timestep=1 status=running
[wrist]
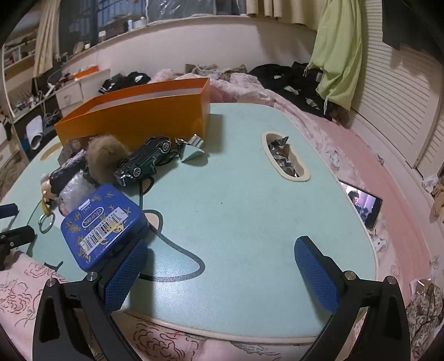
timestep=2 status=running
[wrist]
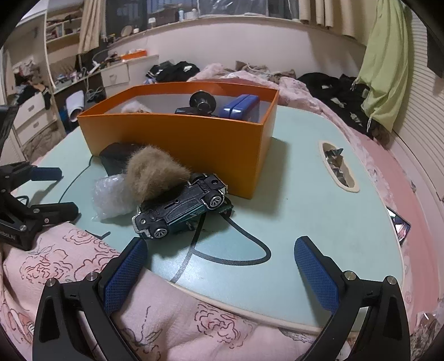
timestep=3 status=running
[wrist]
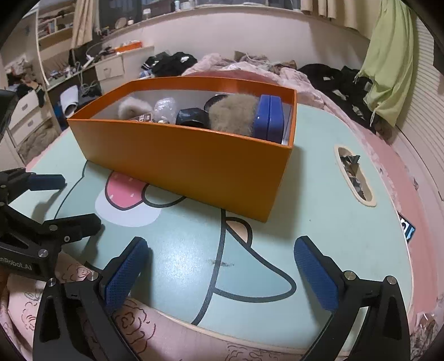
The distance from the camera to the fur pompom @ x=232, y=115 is 14 cm.
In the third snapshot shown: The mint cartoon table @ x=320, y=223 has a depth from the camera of 12 cm.
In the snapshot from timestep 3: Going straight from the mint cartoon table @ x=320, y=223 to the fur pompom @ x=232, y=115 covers 11 cm.
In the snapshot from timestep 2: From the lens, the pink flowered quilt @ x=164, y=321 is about 6 cm away.
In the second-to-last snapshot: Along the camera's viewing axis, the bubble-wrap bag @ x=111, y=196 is 12 cm out.
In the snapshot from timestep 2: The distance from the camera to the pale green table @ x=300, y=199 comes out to 14 cm.
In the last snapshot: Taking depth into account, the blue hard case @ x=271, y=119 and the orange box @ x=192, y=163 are 6 cm apart.
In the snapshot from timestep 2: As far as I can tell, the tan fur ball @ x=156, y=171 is 11 cm from the camera.
